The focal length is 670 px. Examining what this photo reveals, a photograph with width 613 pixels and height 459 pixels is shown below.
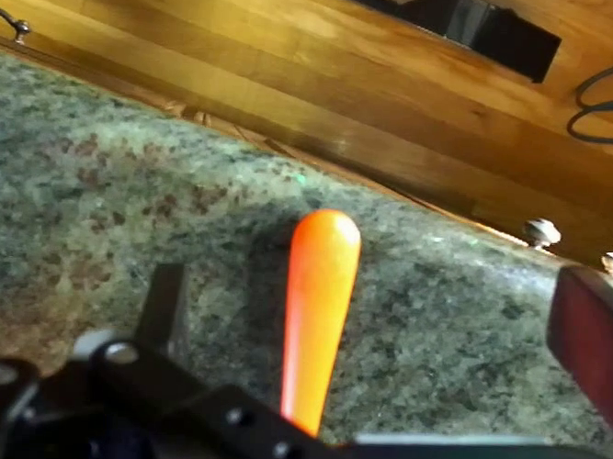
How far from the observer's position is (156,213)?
0.216 m

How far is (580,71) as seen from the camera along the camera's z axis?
3.872 ft

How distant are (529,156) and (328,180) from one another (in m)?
1.044

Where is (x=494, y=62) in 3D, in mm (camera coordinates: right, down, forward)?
(282, -253, 1050)

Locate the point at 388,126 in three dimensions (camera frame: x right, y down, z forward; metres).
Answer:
(0.136, -0.175, 1.155)

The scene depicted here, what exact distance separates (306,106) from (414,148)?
198 millimetres

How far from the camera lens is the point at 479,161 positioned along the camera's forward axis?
3.908 ft

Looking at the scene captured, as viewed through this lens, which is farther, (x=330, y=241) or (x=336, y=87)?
(x=336, y=87)

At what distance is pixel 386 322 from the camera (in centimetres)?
23.5

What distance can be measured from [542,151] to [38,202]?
3.650 feet

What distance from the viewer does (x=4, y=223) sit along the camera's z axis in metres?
0.209

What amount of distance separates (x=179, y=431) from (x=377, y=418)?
0.162m

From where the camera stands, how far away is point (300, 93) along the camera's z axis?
1121 millimetres

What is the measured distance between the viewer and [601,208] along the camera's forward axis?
1242 mm

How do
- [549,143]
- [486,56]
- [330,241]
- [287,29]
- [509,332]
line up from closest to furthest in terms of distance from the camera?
[330,241]
[509,332]
[486,56]
[287,29]
[549,143]

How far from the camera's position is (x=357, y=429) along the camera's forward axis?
241mm

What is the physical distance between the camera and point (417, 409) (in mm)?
243

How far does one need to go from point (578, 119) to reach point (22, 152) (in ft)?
3.752

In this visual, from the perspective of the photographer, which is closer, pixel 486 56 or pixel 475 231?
pixel 475 231

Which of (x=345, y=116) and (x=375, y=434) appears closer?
(x=375, y=434)

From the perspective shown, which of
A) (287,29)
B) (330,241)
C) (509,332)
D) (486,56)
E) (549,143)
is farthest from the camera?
(549,143)

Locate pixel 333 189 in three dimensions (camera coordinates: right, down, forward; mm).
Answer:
(9, -14, 230)

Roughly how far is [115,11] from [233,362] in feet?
3.120
